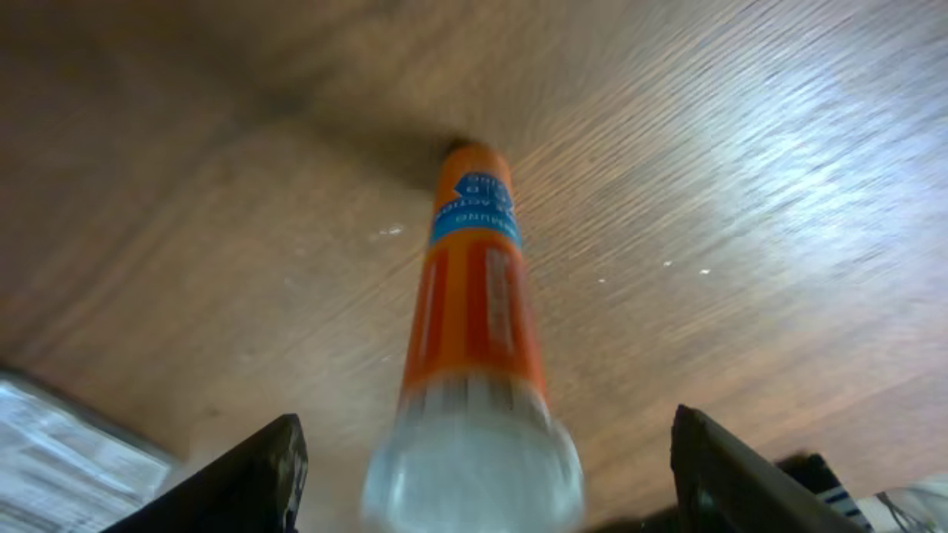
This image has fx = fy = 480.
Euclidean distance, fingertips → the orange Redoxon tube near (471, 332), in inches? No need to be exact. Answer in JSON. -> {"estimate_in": 1}
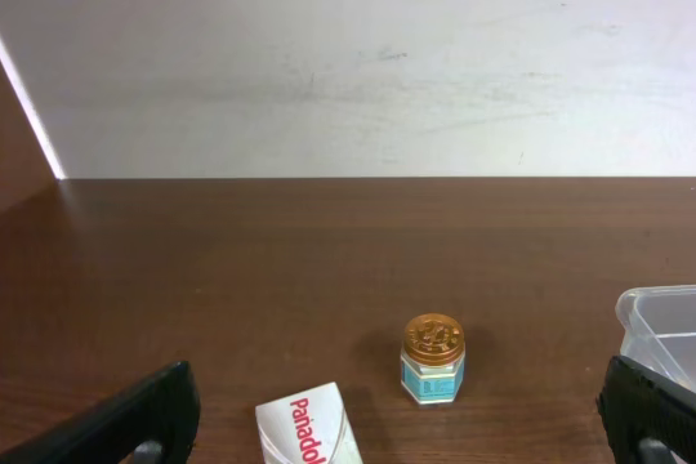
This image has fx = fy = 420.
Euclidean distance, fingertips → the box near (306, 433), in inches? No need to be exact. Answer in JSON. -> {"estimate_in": 7}
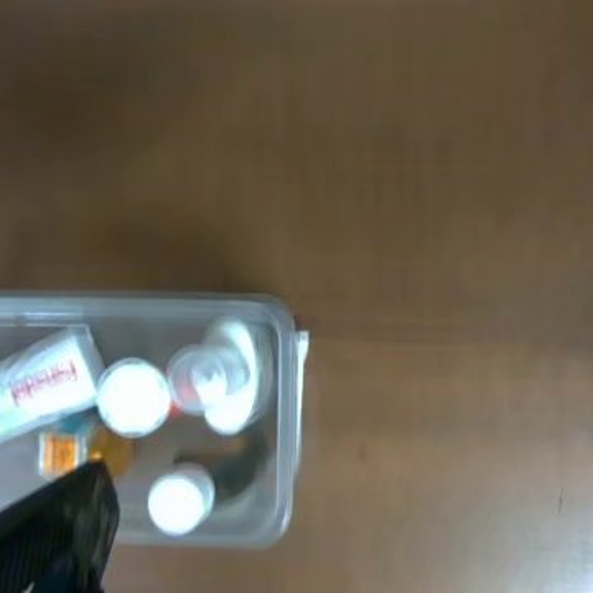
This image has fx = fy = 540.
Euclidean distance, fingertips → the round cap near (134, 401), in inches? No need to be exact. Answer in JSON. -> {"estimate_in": 7}
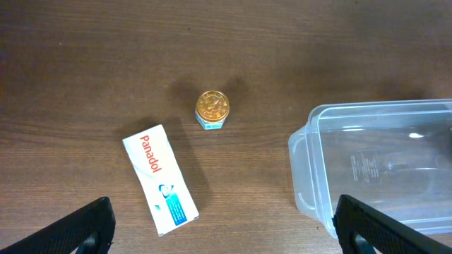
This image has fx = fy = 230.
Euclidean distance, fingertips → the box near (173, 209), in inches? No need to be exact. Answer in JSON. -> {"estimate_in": 7}
